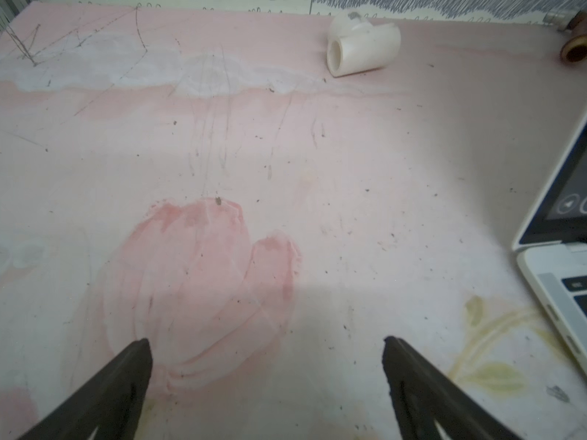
Pixel (249, 292) is how far from the camera?
=> 0.140 m.
Pixel (334, 358) is how far from the camera?
=> 0.131 m.
Pixel (300, 352) is how far from the camera?
=> 0.130 m.
Pixel (267, 142) is how far from the camera?
=> 0.198 m.
Pixel (308, 162) is how far from the camera?
=> 0.193 m.
Pixel (346, 194) is how far from the camera?
=> 0.182 m.
How far away does pixel (136, 345) sit from the point where this was shot?
=> 0.085 m.
Estimate how far pixel (308, 162) lies from pixel (249, 292) in the physical scene.
=> 0.102 m.
